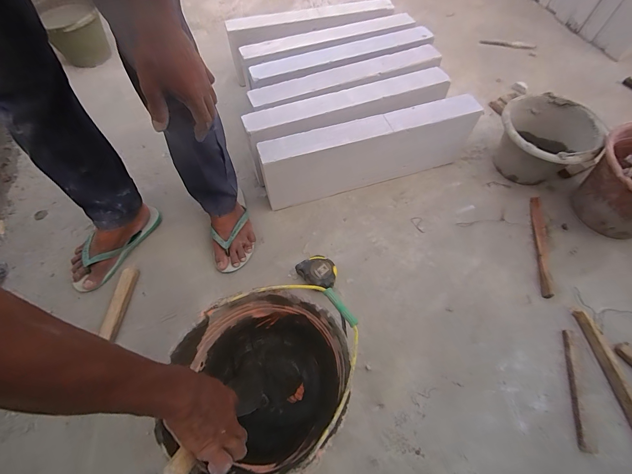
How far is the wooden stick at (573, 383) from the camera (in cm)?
64.1
